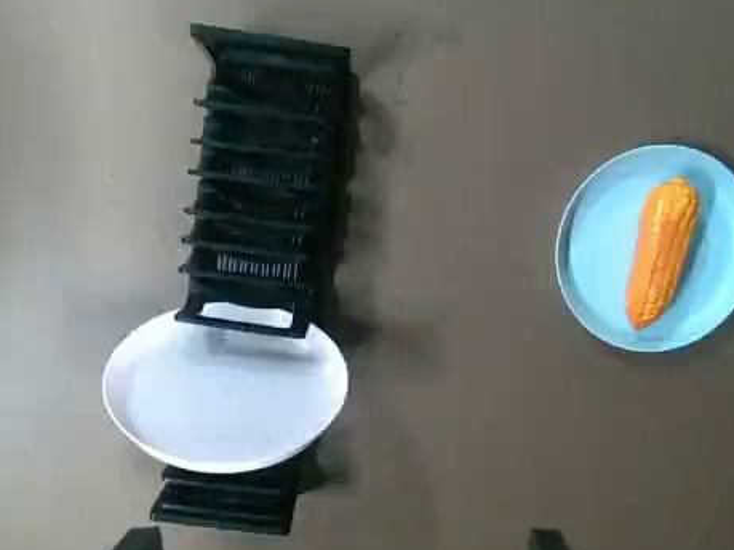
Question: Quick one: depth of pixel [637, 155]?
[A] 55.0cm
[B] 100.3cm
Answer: A

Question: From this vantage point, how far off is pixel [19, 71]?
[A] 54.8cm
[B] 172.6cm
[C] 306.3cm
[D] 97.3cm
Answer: A

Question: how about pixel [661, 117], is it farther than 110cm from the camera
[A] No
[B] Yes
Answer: A

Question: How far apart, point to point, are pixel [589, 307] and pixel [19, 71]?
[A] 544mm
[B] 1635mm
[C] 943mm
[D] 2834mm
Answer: A

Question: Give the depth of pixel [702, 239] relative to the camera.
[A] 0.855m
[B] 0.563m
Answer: B

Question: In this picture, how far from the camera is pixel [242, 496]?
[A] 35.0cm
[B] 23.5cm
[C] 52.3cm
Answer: C

